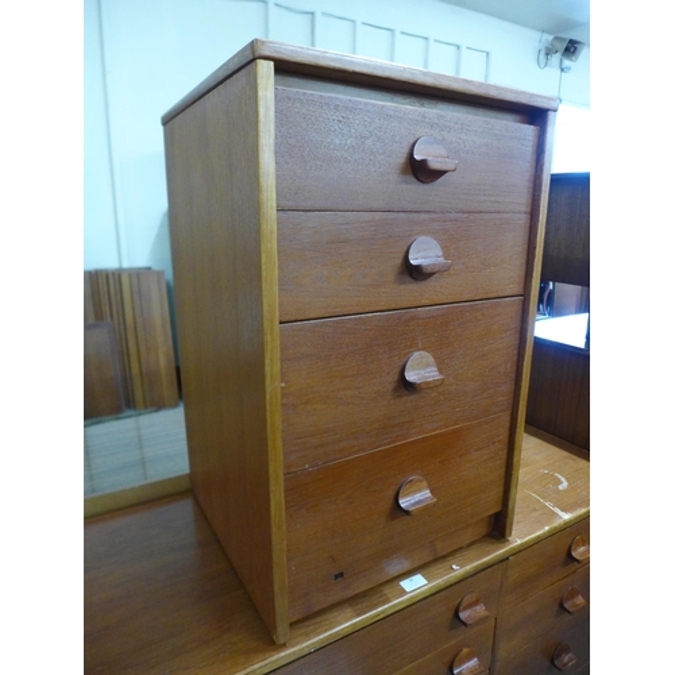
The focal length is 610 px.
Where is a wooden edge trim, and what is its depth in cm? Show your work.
Position in the image: (270, 344)
Edges: (262, 61), (282, 640)
Span in pixels = √((282 - 262)² + (640 - 61)²) = 579 px
Physical span ≈ 65.9 cm
Depth = focal length × physical span / span in pixels = 610 × 65.9 / 579 = 69.4 cm
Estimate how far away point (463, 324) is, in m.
0.86
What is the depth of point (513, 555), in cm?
101.5
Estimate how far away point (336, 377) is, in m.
0.77
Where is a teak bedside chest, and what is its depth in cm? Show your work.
Position in the image: (353, 312)
Edges: (340, 600), (361, 61)
Span in pixels = √((361 - 340)² + (600 - 61)²) = 539 px
Physical span ≈ 70.5 cm
Depth = focal length × physical span / span in pixels = 610 × 70.5 / 539 = 79.8 cm
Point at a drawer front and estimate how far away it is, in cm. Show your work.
Position in the image: (381, 153)
Edges: (276, 145), (532, 169)
Span in pixels = √((532 - 276)² + (169 - 145)²) = 257 px
Physical span ≈ 30.9 cm
Depth = focal length × physical span / span in pixels = 610 × 30.9 / 257 = 73.3 cm
